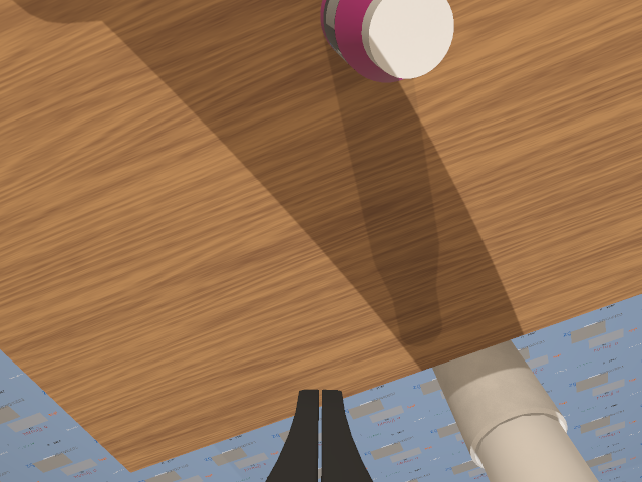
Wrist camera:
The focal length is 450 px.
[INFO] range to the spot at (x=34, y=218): 10.6 inches
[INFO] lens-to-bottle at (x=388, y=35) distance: 6.1 inches
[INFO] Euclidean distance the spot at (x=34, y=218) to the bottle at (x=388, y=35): 9.2 inches
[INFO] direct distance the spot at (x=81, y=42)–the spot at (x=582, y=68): 10.8 inches
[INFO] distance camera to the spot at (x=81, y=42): 8.9 inches
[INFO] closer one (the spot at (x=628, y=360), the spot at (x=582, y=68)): the spot at (x=582, y=68)
